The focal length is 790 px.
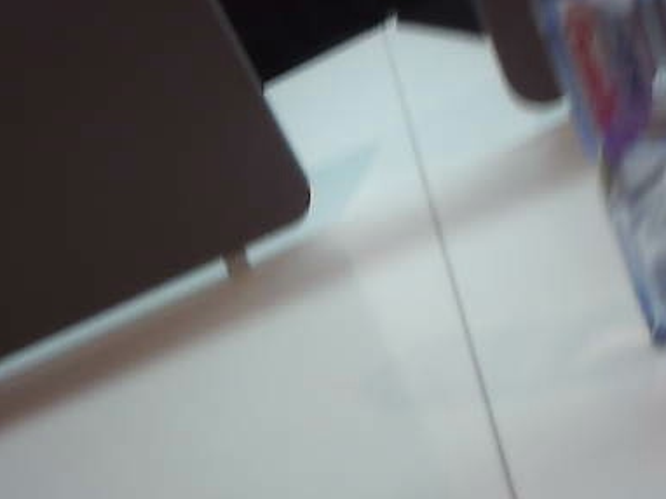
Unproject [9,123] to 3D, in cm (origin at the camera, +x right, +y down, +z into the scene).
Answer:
(-28.4, -11.1, 70.2)

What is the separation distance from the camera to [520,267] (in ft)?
1.836

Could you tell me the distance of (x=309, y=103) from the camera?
3.922 ft

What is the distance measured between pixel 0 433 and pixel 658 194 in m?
0.613

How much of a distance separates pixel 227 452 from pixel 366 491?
13.1cm

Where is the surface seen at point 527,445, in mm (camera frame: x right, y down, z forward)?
(102, 103, 417)

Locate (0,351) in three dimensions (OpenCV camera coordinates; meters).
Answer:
(-0.338, 0.104, 0.813)

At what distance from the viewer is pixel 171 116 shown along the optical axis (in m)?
0.701

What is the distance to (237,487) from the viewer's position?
0.504 m

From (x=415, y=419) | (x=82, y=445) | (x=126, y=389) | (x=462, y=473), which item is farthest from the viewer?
(x=126, y=389)

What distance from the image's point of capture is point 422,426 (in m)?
0.469

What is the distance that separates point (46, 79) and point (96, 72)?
44mm

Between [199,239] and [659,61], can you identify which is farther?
[199,239]

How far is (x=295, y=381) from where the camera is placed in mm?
573

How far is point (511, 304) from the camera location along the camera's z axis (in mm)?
528

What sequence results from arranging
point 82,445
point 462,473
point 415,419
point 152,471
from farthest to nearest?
point 82,445, point 152,471, point 415,419, point 462,473

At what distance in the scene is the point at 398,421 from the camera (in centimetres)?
48.2

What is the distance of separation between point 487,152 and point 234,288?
274 mm

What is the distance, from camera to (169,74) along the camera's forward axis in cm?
68.3

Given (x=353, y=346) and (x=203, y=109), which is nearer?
(x=353, y=346)

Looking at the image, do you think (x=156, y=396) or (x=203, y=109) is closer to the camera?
(x=156, y=396)

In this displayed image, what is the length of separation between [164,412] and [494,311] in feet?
0.893

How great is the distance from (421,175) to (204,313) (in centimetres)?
24.8
